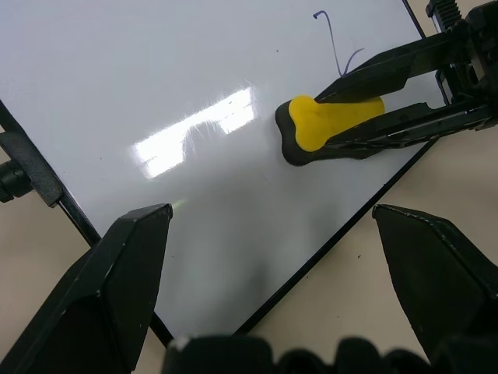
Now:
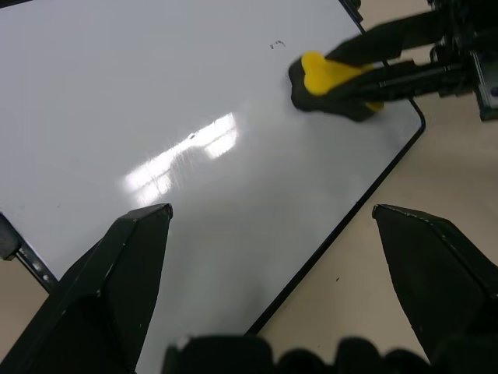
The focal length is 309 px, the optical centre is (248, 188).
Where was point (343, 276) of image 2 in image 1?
[364, 262]
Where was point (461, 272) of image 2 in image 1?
on the gripper
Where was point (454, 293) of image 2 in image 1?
on the gripper
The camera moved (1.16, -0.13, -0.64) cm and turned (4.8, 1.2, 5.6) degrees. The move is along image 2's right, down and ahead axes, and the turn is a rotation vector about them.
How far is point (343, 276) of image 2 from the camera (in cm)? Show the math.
Match in image 1: (364, 262)
Lens distortion: small
Without the rotation = (364, 262) rotated by (-4.8, -1.2, -5.6) degrees = (367, 278)
Parallax in x = 367 - 343 = 24 px
Pixels from centre = 367 - 248 = 119 px
Depth = (focal length · move right - pixels from centre · move ahead) / parallax = (309 · 1.16 - 119 · (-0.64)) / 24 = (358.44 - (-76.16)) / 24 = 434.6 / 24 = 18.1 cm
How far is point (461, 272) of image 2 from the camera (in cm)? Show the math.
Match in image 1: it moves with the camera, so can't triangulate
Depth ≈ 6.4 cm
